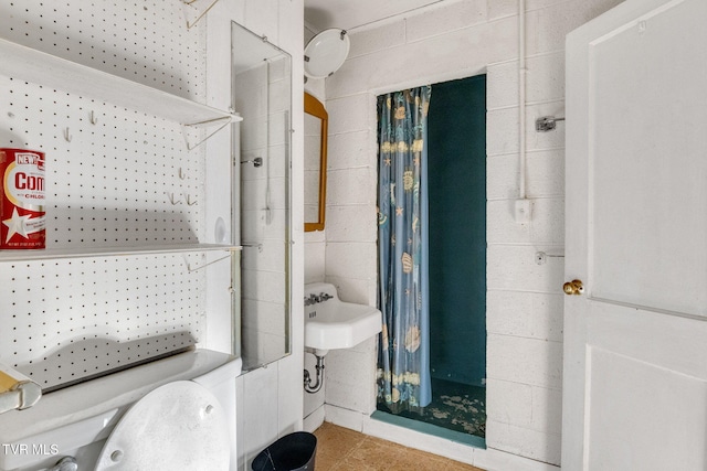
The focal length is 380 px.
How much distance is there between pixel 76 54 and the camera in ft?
3.38

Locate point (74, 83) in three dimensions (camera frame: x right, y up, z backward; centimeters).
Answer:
(-70, 38, -95)

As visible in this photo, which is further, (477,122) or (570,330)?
(477,122)

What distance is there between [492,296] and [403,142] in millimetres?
985

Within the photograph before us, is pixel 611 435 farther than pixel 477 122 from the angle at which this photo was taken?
No

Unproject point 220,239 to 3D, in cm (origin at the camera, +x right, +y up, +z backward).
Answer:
(-49, -2, -140)

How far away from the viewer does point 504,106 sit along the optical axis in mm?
1828

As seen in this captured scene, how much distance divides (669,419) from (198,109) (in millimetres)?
1784

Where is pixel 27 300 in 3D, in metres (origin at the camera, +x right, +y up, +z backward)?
(-0.81, -0.16, -0.94)

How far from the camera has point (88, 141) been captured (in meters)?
1.05

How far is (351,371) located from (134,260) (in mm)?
1489

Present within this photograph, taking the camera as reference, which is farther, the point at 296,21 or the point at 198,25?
the point at 296,21

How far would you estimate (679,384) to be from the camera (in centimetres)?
119

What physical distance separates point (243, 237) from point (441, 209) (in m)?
1.72

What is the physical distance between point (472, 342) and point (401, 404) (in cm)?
77

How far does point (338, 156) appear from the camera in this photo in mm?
2305

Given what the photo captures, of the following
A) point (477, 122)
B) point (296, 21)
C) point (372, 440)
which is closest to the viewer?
point (296, 21)

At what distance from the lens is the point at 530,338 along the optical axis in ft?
5.83

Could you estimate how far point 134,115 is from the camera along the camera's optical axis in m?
1.16

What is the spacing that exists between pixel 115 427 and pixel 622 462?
164cm

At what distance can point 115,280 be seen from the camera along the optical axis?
1110mm

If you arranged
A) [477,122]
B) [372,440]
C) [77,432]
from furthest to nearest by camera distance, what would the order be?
[477,122], [372,440], [77,432]

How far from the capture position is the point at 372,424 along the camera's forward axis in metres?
2.19
